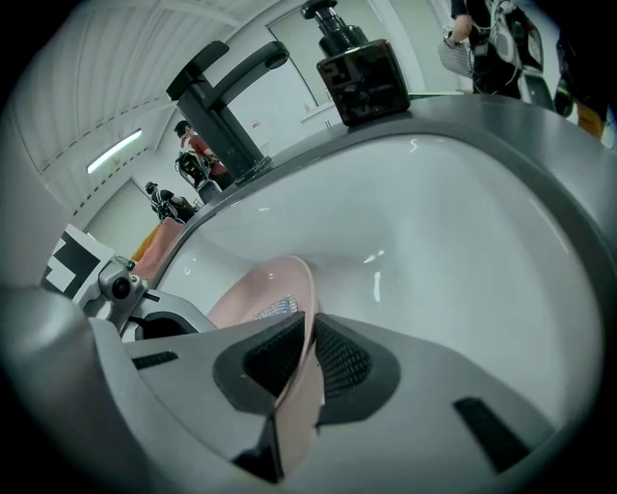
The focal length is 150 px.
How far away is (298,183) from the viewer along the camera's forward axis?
5.85 inches

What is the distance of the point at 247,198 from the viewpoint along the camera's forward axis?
180 millimetres

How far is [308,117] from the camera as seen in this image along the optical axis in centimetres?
163.8

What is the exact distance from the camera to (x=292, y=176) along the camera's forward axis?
0.146 metres

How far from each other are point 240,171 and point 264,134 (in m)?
2.906

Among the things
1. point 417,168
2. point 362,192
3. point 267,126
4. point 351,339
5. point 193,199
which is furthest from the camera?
point 193,199

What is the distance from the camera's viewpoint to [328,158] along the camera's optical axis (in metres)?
0.125

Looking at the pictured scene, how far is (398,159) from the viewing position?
97 millimetres

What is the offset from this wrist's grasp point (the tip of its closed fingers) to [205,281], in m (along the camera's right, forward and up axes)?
(-0.209, 0.157, -0.023)

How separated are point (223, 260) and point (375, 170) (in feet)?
0.976

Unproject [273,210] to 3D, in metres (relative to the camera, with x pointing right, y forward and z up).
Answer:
(-0.045, 0.179, 0.043)

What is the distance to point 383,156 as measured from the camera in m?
0.104

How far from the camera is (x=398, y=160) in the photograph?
9.7 cm

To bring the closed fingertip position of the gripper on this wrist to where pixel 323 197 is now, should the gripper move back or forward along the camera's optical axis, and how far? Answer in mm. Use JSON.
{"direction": "forward", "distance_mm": 40}

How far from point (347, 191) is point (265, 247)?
145 millimetres

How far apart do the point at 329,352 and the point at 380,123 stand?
0.179 meters

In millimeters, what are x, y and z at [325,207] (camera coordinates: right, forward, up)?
(17, 151, 39)

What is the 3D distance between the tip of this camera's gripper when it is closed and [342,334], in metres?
0.042

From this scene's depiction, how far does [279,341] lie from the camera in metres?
0.075

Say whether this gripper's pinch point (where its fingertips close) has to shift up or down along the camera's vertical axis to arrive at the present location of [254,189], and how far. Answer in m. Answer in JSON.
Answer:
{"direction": "up", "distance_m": 0.122}

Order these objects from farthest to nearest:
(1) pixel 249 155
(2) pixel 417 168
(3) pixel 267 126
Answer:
(3) pixel 267 126 > (1) pixel 249 155 > (2) pixel 417 168

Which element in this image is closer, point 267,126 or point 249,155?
point 249,155

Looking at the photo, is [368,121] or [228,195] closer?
[368,121]

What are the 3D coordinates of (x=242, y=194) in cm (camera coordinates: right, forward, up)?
(-8.9, 17.9, 6.7)

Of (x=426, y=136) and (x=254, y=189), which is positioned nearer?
(x=426, y=136)

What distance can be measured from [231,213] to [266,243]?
0.234 feet

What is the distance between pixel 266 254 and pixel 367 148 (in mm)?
194
